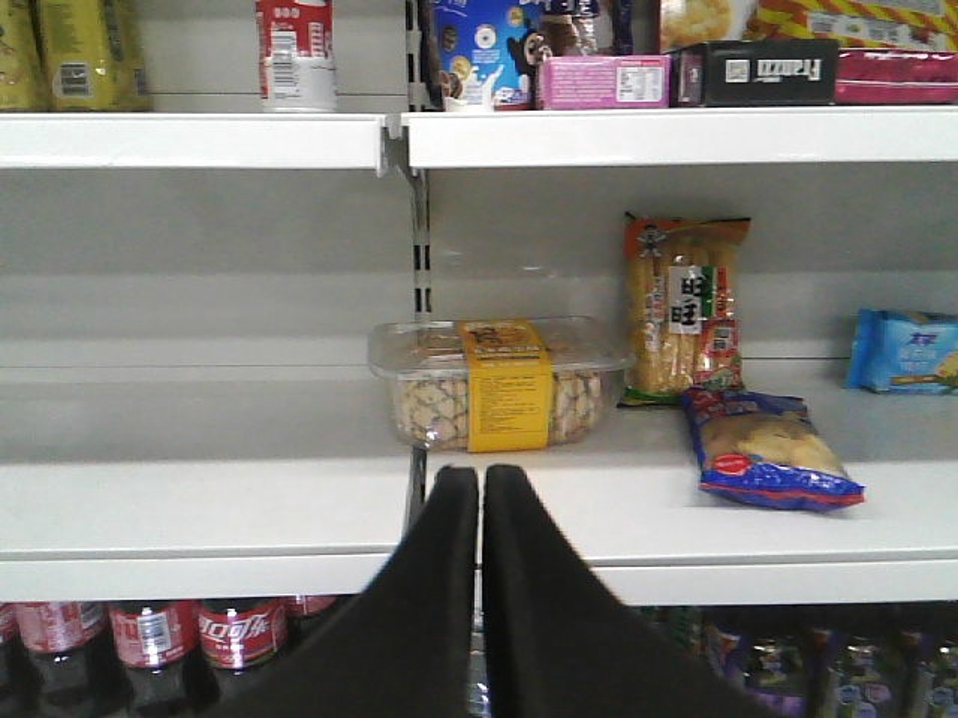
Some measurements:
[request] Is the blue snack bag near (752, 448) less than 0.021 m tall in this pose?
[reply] no
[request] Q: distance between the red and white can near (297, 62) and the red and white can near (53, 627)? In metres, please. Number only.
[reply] 0.566
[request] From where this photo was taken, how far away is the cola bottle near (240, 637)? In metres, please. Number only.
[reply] 0.672
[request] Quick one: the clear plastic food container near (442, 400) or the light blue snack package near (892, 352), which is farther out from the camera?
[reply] light blue snack package
